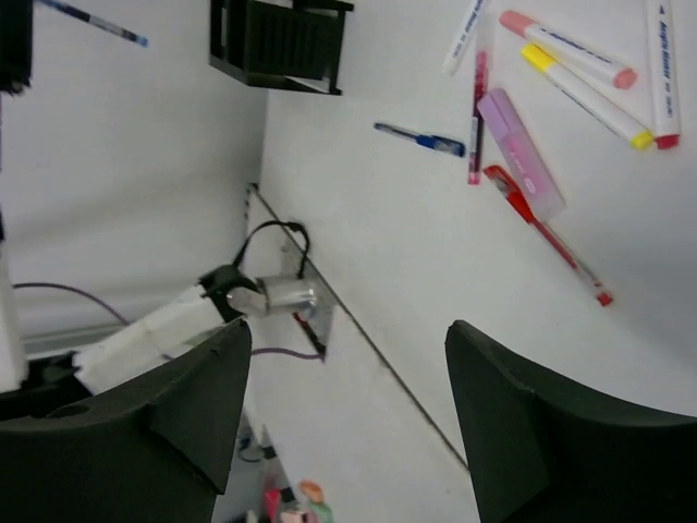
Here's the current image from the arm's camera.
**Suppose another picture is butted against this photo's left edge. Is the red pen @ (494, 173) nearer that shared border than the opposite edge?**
No

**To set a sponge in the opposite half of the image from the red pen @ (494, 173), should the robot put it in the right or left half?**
Left

